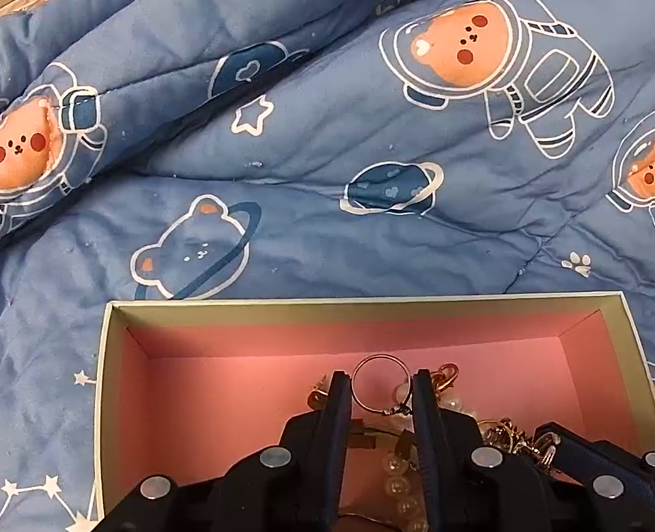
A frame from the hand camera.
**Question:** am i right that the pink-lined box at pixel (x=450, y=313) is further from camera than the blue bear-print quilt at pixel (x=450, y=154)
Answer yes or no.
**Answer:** No

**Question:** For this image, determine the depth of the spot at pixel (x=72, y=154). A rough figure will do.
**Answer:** Approx. 5 inches

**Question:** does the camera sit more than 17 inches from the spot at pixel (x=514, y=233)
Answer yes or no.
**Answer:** No

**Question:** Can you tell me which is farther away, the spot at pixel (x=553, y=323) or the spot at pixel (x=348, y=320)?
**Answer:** The spot at pixel (x=553, y=323)

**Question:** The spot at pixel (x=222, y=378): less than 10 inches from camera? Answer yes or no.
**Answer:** Yes

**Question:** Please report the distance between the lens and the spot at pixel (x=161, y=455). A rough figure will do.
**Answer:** Approx. 5 inches

